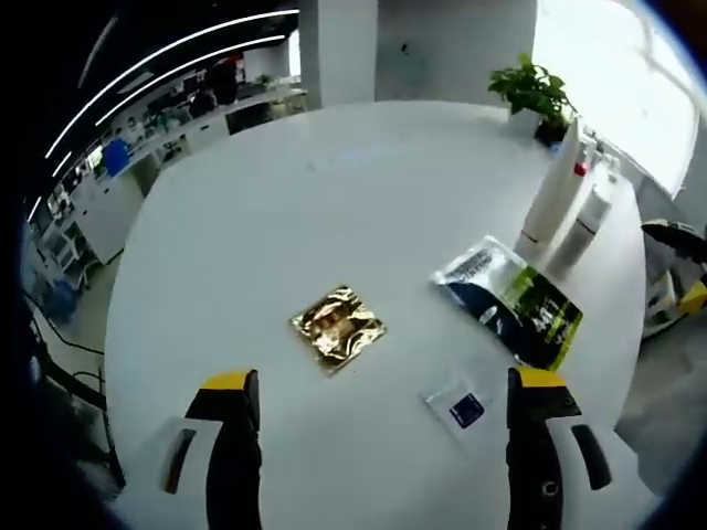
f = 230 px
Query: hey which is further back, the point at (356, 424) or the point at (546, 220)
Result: The point at (546, 220)
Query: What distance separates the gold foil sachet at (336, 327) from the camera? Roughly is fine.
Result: ~193 millimeters
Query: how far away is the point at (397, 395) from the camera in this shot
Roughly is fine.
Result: ~157 millimeters
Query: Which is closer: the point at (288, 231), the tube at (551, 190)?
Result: The tube at (551, 190)
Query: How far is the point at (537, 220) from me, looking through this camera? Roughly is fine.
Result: ~205 millimeters
